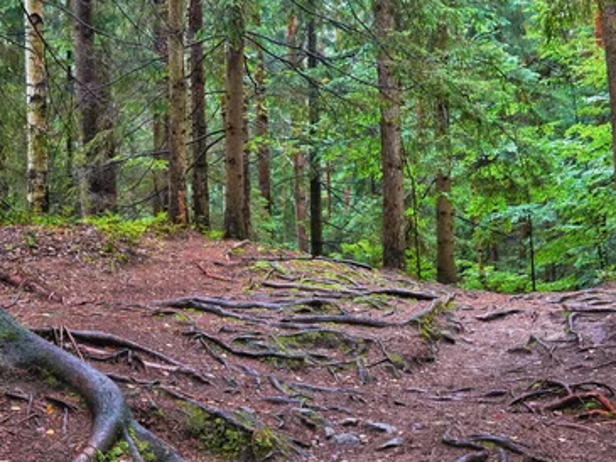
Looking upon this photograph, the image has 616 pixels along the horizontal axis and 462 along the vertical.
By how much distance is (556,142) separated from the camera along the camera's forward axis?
16.2 metres

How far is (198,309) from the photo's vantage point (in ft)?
28.7

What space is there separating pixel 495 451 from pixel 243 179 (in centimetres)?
897

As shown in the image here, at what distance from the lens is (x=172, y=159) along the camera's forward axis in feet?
41.0

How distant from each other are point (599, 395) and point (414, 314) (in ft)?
11.8

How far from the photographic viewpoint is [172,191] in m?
13.0

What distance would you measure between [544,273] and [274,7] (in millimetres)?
15595

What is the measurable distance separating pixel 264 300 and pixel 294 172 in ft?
41.2

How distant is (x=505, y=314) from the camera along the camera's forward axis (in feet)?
37.2

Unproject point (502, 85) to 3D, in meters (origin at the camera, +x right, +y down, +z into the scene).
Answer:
(3.99, -3.01, 14.27)

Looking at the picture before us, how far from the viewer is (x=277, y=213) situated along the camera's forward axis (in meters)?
29.5

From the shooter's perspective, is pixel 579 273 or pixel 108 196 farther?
pixel 579 273

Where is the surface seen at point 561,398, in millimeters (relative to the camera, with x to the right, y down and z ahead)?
(2561, 1705, 6975)

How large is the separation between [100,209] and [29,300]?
720 centimetres

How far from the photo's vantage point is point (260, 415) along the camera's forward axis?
20.4 ft

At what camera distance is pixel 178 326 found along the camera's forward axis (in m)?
7.91

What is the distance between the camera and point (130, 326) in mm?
7410

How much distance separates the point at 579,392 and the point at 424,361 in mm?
2203

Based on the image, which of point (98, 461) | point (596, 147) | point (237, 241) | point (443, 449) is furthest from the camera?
point (596, 147)

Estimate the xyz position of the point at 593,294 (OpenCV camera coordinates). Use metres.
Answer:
(4.81, 1.07, 11.68)

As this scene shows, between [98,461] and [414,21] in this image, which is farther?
[414,21]

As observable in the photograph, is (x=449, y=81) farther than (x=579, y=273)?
No

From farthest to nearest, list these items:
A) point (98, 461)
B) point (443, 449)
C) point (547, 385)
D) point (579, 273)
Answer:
1. point (579, 273)
2. point (547, 385)
3. point (443, 449)
4. point (98, 461)
